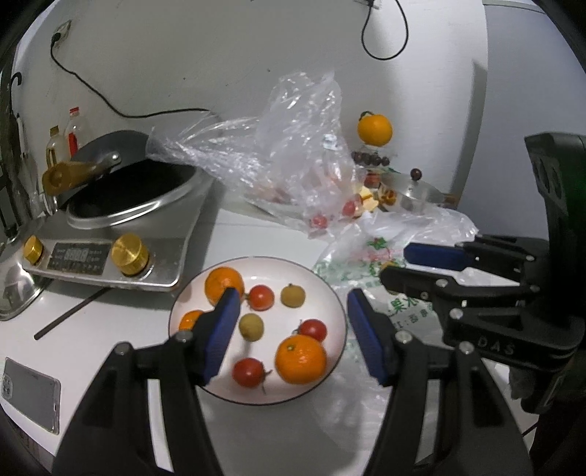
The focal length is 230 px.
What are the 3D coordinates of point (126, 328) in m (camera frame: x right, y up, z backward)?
(-0.196, -0.110, -0.196)

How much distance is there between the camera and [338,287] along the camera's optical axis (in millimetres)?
270

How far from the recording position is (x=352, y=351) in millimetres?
206

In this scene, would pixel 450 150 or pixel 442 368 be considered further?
pixel 450 150

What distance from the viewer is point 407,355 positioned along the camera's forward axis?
6.4 cm

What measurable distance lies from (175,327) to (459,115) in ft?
3.59

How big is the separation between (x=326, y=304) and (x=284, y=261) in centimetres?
7.4

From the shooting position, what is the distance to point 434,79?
53.5 centimetres

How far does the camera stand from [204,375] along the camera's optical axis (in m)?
0.06

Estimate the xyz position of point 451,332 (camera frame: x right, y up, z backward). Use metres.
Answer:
(0.072, -0.043, -0.075)

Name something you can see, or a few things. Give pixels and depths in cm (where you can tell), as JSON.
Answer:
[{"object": "phone", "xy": [29, 399]}, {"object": "wok", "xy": [136, 190], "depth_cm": 27.1}, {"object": "biggest orange", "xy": [300, 361], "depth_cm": 15.9}, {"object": "dark stick", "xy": [65, 315]}, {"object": "white plate", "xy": [330, 297], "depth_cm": 23.6}]

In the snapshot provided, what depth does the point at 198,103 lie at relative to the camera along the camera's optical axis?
1.600ft

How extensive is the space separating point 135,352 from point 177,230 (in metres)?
0.19

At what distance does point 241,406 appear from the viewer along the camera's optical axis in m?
0.15

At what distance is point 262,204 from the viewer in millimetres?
394

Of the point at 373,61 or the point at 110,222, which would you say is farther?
the point at 373,61

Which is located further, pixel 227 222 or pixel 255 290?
pixel 227 222

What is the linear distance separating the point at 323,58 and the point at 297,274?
0.59m
